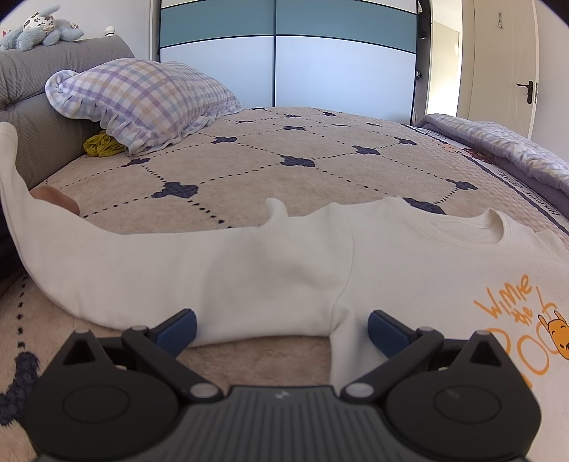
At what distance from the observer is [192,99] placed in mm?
623

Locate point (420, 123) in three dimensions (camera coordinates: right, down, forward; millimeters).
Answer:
(685, -624, 1075)

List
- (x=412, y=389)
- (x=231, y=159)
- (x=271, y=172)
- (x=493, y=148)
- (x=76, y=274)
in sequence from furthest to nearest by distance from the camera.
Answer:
(x=493, y=148)
(x=231, y=159)
(x=271, y=172)
(x=76, y=274)
(x=412, y=389)

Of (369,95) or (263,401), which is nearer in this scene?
(263,401)

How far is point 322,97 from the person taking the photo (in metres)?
1.371

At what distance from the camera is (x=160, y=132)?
0.499 meters

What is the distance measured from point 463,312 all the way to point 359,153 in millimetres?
435

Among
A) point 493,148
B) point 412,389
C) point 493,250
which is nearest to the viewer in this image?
point 412,389

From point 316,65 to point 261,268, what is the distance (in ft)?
5.083

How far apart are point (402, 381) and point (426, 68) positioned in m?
1.864

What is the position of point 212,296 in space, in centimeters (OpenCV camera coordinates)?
(-4.3, 2.9, 15.9)

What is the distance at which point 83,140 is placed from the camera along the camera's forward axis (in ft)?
1.680

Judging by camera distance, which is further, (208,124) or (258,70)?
(258,70)

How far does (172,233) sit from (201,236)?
3.1cm

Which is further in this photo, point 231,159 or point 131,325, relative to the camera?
point 231,159

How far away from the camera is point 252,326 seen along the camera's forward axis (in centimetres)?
14.1

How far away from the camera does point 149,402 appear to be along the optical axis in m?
0.051

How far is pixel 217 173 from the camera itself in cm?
37.0

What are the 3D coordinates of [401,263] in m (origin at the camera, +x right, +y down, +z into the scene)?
(0.089, 0.010, 0.184)

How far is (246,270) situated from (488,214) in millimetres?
300

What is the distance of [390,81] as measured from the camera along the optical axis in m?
1.275

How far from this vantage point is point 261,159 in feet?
1.388

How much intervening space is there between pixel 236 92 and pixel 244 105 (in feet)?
0.316
